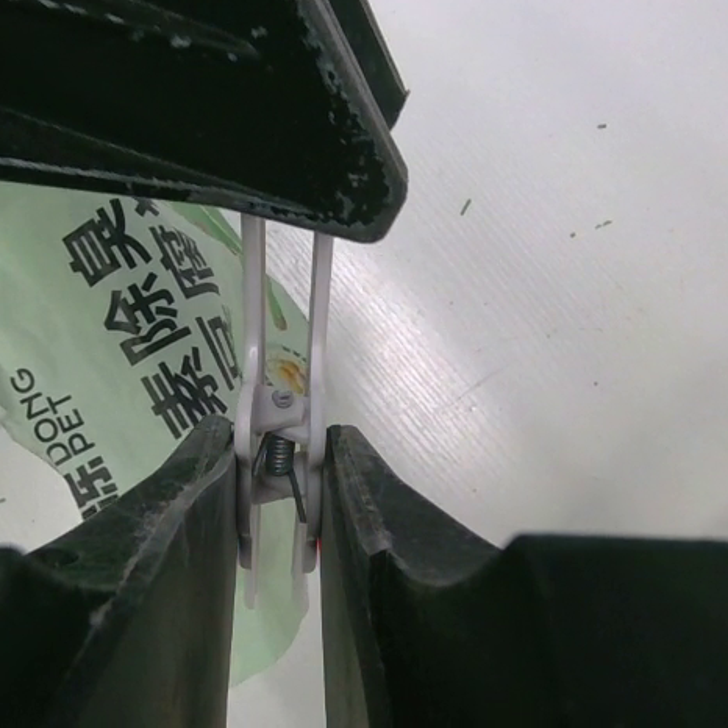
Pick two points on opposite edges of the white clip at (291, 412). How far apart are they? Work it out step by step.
Real size: about 1.7 cm
Endpoints: (238, 411), (324, 414)
Apparent size = sqrt((324 - 238)^2 + (414 - 411)^2) = 86 px
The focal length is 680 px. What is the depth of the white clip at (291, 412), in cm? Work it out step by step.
Distance from the camera = focal length * real size / apparent size = 680 * 1.7 / 86 = 13.4 cm
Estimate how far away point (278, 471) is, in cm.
13.3
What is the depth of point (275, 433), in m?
0.133
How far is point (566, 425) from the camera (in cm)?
36.2
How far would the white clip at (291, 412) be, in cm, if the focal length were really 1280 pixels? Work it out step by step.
Distance from the camera = focal length * real size / apparent size = 1280 * 1.7 / 86 = 25.3 cm
